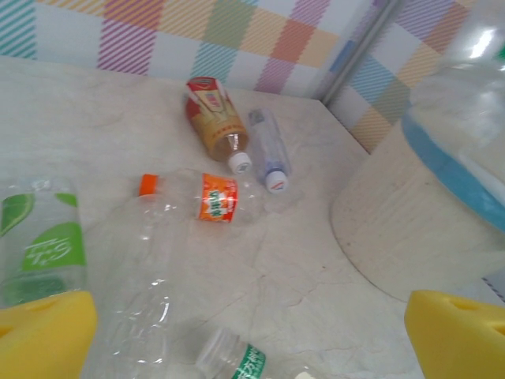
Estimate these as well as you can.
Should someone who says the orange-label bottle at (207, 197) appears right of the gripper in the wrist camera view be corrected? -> yes
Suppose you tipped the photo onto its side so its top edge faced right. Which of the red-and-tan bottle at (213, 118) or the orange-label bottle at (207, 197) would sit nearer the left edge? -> the orange-label bottle
